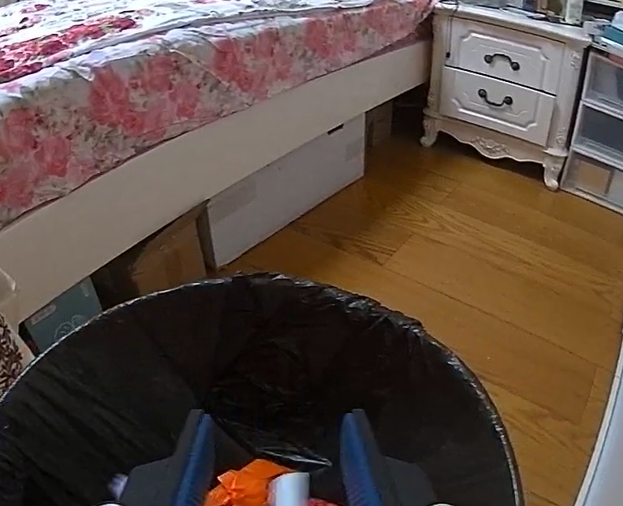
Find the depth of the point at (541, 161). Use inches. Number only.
60.4

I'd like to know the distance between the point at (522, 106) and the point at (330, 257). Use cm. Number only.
86.2

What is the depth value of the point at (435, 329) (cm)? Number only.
104.1

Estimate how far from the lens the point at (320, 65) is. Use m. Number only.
1.141

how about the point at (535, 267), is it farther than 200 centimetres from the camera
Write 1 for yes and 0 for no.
0

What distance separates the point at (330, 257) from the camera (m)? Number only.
1.244

